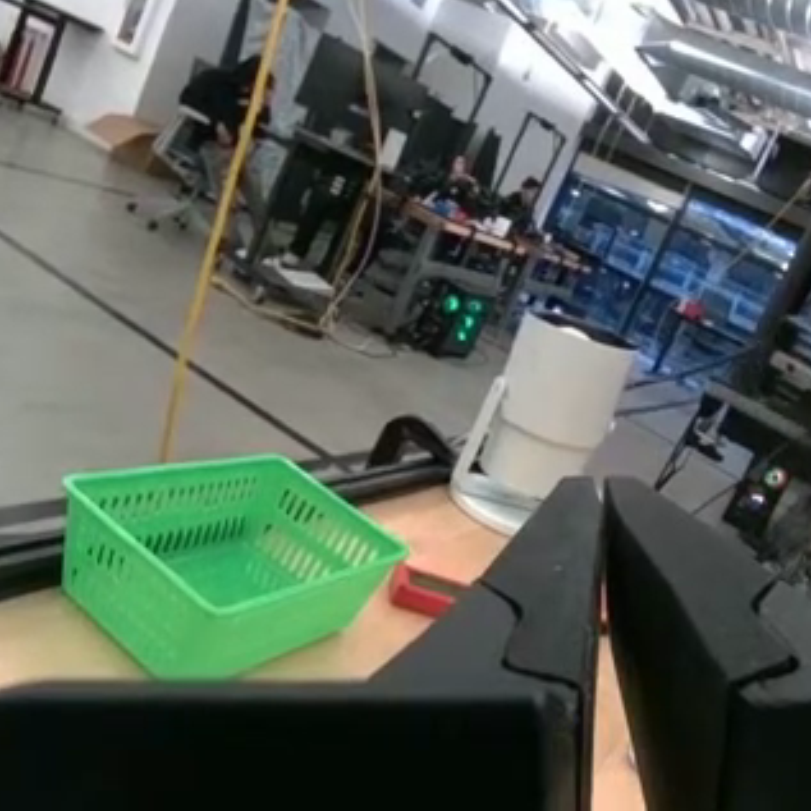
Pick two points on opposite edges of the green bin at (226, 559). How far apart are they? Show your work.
Real size ≈ 17.1 cm
Edges: (62, 583), (406, 550)
Size in the image = √((406 − 62)² + (583 − 550)²) = 346 px
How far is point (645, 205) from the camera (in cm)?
458.6
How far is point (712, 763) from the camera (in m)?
0.065
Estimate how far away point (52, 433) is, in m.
2.166
